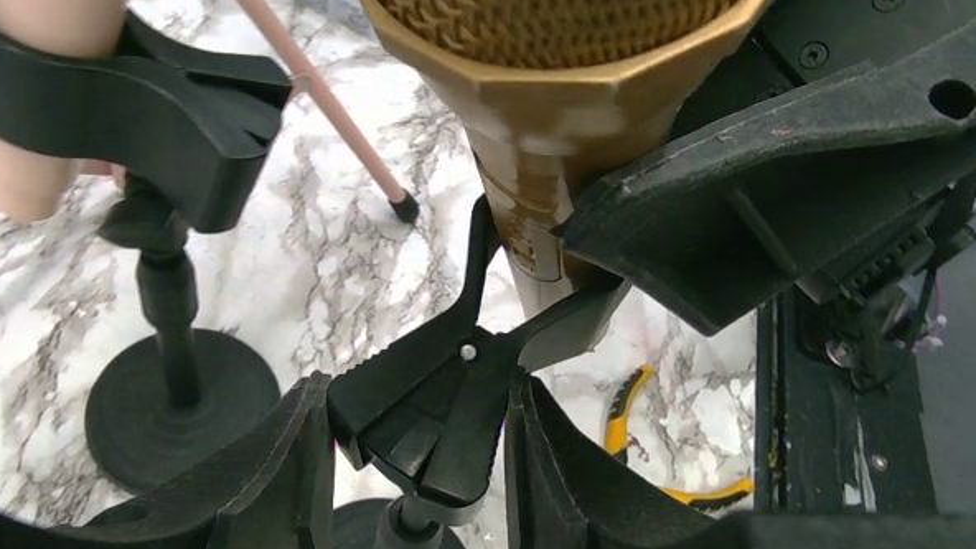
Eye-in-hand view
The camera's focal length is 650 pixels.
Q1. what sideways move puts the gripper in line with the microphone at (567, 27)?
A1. right: 2.1 cm

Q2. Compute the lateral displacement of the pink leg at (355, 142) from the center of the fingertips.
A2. left: 6.1 cm

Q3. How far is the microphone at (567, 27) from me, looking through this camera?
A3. 8.1 cm

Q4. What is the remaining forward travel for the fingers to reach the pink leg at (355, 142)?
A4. 29.7 cm

